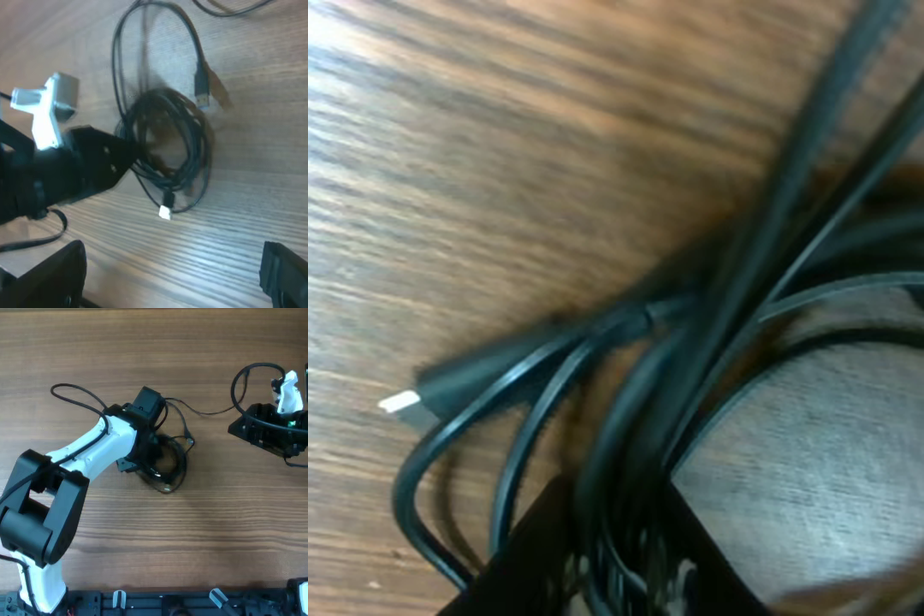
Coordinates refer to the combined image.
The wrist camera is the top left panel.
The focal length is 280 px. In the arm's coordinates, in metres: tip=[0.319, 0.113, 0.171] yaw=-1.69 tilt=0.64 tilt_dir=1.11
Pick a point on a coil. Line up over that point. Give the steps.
Coil: pixel (167, 146)
Going straight down, the gripper lands at: (300, 155)
Error right in the image: about -0.147 m
Error up in the image: about -0.011 m, ignoring height (the point only appears above the landing spot because of the viewpoint)
Image right, in the arm's axes = (cos(yaw), sin(yaw)) = (cos(-1.69), sin(-1.69)) = (-0.119, -0.993)
Image up, in the arm's axes = (-sin(yaw), cos(yaw)) = (0.993, -0.119)
Move = error right * image right + error up * image up = -0.147 * (-0.119, -0.993) + (-0.011) * (0.993, -0.119) = (0.007, 0.147) m
Goal = tip + move = (0.319, 0.113) + (0.007, 0.147) = (0.326, 0.260) m
Length of the move = sqrt(0.007^2 + 0.147^2) = 0.147 m
Lined up before the move (within 0.02 m)? 0.147 >= 0.02, so no
